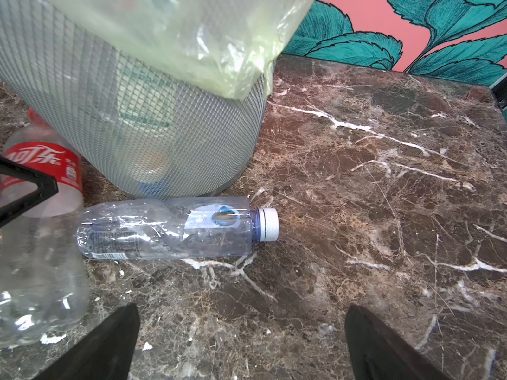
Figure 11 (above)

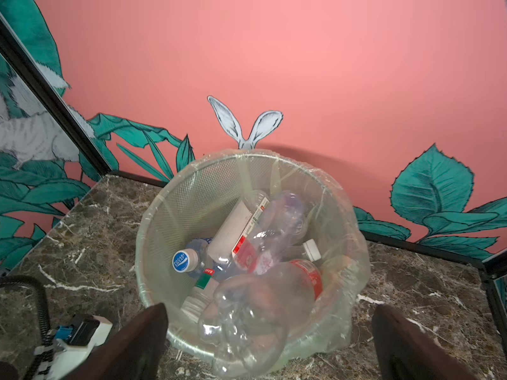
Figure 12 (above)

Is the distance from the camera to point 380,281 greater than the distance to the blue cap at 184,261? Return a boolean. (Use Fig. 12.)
True
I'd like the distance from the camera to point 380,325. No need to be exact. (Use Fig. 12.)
8 centimeters.
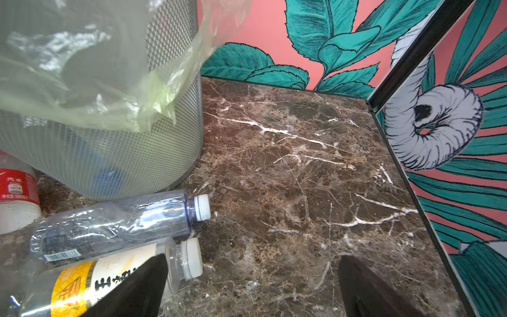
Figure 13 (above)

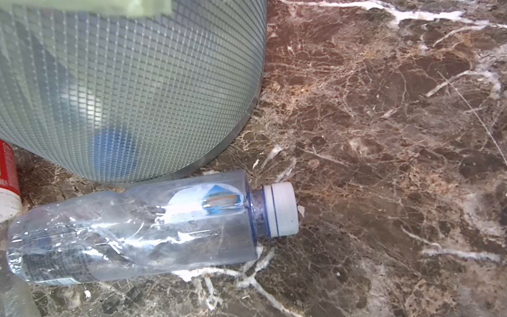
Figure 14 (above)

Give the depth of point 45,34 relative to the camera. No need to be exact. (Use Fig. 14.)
9 centimeters.
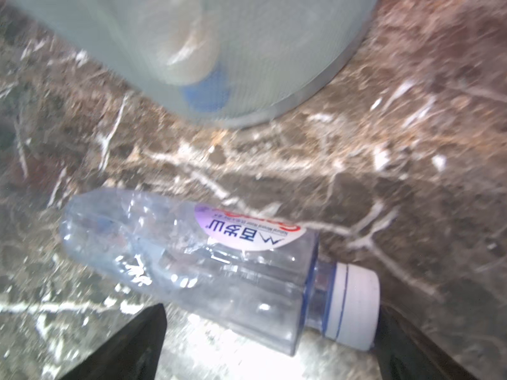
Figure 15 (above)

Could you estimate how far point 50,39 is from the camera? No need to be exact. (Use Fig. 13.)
8 centimeters.
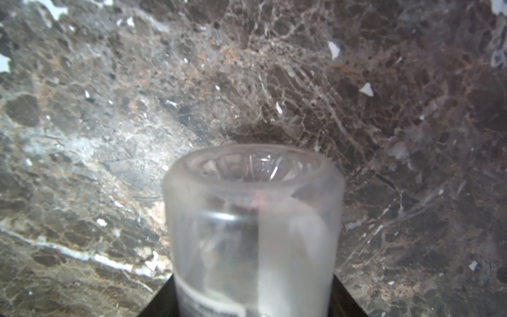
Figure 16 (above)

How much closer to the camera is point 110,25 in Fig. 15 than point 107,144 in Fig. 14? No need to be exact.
8 centimeters.
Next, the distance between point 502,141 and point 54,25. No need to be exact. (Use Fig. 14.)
28 centimeters.
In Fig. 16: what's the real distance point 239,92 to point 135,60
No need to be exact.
5 centimeters.
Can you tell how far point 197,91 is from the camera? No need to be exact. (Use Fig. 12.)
47 centimeters.
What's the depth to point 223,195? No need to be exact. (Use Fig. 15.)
16 centimeters.
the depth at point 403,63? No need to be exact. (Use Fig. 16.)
10 centimeters.
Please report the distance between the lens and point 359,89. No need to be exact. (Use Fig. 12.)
36 centimeters.
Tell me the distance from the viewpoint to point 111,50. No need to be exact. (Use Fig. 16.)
9 centimeters.
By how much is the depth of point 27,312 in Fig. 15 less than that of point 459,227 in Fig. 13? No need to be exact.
11 centimeters.
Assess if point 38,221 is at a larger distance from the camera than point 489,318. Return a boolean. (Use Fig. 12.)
True
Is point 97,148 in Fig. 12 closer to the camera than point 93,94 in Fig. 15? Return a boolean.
False
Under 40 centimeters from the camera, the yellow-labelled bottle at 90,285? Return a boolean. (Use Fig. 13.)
True
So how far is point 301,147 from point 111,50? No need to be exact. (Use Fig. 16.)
11 centimeters.
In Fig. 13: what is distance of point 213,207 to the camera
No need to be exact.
28 centimeters.
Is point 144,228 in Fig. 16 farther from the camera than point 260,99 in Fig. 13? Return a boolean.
False
